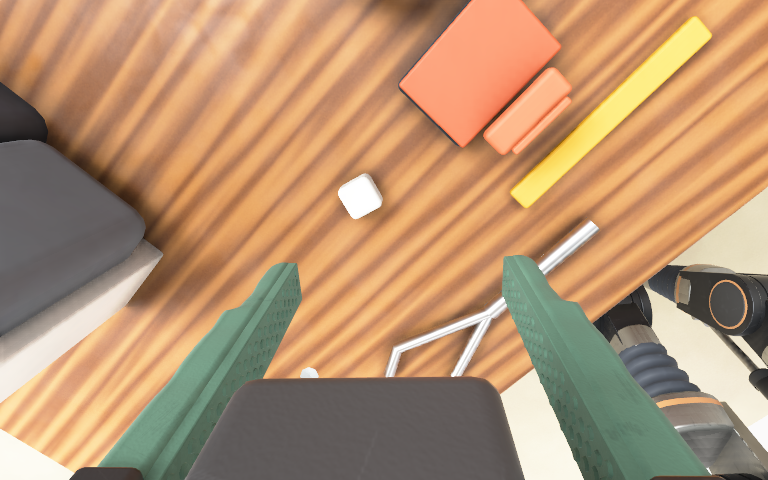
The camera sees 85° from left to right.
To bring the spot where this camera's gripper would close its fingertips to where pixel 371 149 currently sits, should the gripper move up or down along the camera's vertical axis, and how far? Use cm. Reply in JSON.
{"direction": "up", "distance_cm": 9.2}

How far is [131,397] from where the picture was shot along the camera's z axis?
0.464m

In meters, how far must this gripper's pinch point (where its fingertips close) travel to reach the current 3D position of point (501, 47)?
0.209

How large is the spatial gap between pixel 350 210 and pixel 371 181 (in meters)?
0.030

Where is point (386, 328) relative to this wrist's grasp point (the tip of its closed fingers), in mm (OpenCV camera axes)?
(-4, 73, 247)

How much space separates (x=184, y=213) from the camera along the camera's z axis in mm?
384

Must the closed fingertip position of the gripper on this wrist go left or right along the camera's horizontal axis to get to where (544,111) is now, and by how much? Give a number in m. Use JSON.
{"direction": "right", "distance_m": 0.104}

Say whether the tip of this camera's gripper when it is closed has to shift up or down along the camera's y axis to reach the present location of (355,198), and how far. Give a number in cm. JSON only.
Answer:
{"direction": "up", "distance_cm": 5.0}

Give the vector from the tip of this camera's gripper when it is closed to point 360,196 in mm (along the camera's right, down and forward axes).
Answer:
(-26, -51, 179)

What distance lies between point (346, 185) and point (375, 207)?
0.030 m

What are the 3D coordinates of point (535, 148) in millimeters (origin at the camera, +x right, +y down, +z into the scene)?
(126, -76, 347)

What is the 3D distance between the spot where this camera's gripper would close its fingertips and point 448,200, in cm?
21.1

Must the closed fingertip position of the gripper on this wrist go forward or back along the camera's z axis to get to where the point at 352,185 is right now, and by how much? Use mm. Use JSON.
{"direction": "forward", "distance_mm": 177}

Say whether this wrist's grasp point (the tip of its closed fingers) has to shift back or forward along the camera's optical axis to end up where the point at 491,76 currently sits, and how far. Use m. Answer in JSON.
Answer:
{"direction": "forward", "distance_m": 0.131}

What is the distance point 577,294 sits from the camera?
1.282 ft

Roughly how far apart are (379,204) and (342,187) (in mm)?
34

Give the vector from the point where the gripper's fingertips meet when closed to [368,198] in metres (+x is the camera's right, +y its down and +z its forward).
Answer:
(-0.019, -0.050, 0.179)

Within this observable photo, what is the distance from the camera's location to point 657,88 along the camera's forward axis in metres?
0.326

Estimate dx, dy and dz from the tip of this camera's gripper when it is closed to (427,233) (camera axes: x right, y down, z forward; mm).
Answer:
(33, -21, 210)

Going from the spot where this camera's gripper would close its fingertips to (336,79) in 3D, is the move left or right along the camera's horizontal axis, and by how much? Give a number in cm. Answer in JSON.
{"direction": "left", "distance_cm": 4.5}
